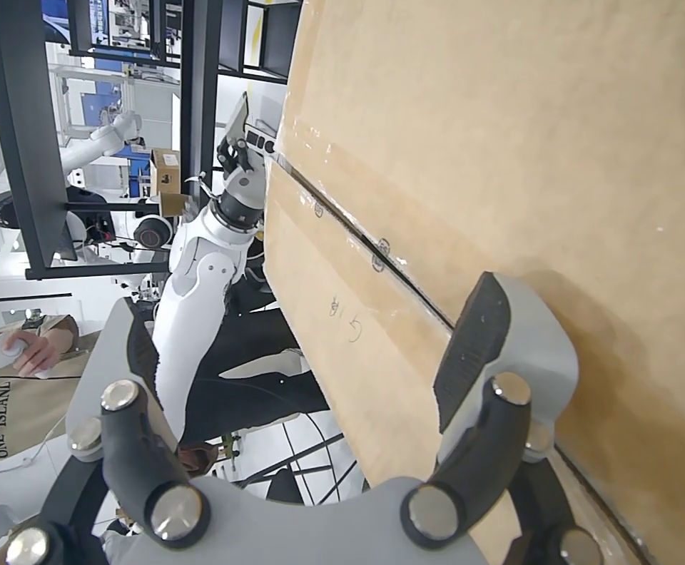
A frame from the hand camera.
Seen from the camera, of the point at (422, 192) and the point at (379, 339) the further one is the point at (379, 339).
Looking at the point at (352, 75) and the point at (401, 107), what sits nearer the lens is the point at (401, 107).
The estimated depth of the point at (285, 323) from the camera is 1024 mm.
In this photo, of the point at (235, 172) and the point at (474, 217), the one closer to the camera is the point at (474, 217).
